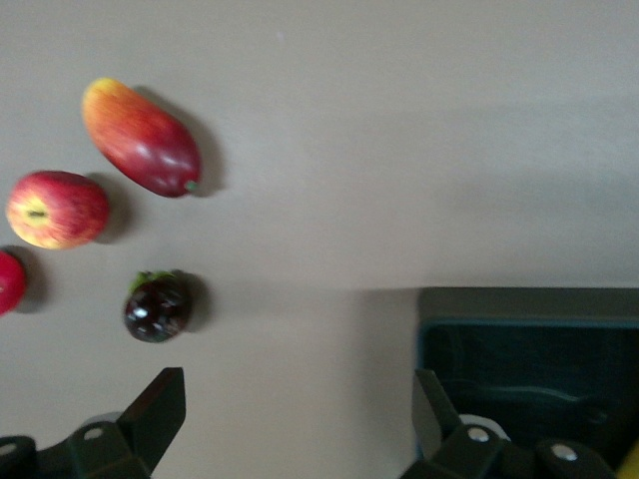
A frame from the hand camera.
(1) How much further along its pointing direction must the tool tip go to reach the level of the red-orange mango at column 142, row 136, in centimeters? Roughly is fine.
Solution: Looks like 15 centimeters.
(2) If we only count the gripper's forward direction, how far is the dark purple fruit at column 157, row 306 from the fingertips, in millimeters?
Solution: It's 175 millimeters.
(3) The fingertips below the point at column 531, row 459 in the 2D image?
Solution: No.
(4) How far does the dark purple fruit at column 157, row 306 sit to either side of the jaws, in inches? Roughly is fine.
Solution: From here, 5 inches left.
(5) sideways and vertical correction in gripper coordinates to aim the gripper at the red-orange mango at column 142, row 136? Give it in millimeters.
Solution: Move 133 millimeters left and 135 millimeters up.
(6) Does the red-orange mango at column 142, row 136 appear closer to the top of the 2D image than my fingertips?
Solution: Yes.
